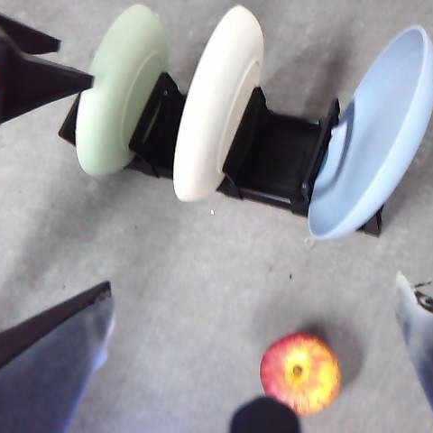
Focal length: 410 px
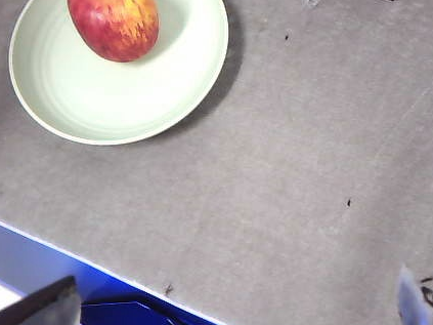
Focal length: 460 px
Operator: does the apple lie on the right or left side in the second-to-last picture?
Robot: right
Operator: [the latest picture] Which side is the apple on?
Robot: left
